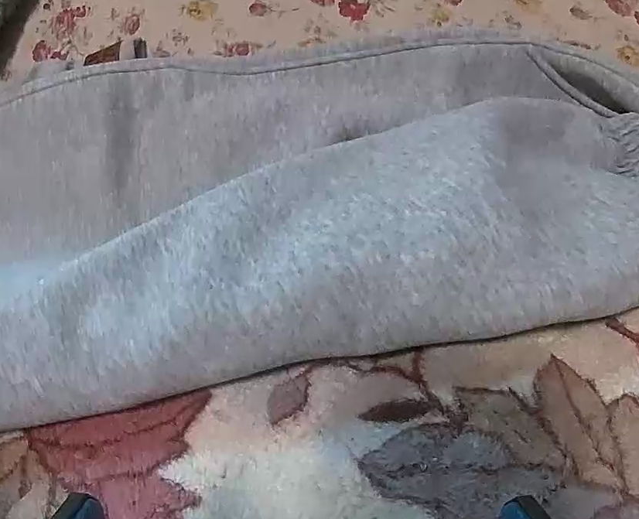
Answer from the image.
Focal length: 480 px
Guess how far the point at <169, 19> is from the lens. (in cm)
Maybe 37.8 centimetres.

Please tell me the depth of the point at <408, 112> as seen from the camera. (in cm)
Roughly 34.8 centimetres.

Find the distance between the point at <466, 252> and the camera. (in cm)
I'd say 21.1 centimetres.

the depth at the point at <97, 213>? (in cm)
The camera is 32.9 centimetres from the point at <97, 213>.

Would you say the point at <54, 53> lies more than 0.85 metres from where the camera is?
No

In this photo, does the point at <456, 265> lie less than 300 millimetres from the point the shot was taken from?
Yes

